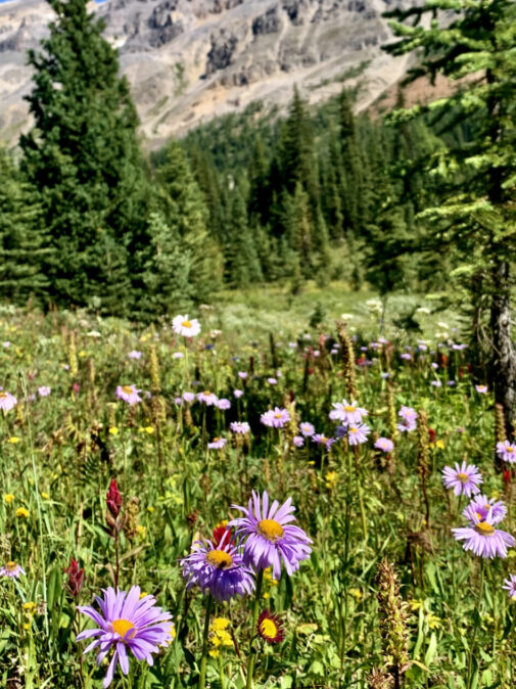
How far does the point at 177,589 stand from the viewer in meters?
2.67

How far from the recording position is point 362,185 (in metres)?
66.1

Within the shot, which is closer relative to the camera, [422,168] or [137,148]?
[422,168]

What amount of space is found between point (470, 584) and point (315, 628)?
1.14m

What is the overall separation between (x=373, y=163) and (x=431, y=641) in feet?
240

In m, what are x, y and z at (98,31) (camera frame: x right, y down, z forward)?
(-5.90, -11.66, 18.58)

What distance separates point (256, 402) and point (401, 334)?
427 cm

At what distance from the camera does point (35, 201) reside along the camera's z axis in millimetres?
15757

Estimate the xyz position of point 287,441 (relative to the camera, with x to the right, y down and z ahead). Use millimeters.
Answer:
(235, 701, 3915)

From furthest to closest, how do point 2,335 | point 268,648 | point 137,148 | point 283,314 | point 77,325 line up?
point 283,314 → point 137,148 → point 77,325 → point 2,335 → point 268,648

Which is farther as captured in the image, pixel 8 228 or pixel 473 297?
pixel 8 228

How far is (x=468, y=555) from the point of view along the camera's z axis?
9.63 ft

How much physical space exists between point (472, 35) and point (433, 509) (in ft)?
17.8

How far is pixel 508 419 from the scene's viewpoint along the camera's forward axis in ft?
17.2

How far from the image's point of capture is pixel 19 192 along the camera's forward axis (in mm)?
16272

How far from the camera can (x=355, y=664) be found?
7.60 feet

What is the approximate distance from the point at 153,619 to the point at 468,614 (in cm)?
201

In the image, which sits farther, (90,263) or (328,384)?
(90,263)

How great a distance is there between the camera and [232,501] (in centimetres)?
321

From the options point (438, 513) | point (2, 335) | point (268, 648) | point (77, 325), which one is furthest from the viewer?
point (77, 325)

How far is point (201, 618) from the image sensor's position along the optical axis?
8.59 ft

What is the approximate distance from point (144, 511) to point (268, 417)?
105 centimetres

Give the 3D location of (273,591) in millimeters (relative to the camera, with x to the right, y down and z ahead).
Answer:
(90, 1198, 2682)
